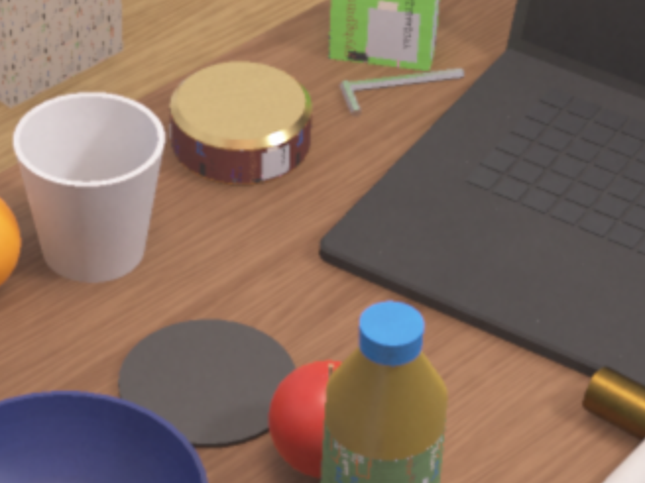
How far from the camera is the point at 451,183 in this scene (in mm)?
1398

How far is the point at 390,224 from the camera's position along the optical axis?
1.368 meters

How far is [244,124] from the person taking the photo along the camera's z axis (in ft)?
4.583

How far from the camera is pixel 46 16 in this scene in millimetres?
2949

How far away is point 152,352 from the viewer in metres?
1.291

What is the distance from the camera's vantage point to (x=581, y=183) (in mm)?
1402

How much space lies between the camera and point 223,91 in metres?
1.421

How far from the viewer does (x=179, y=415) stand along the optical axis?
1.255 metres

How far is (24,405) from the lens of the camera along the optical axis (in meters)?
1.204
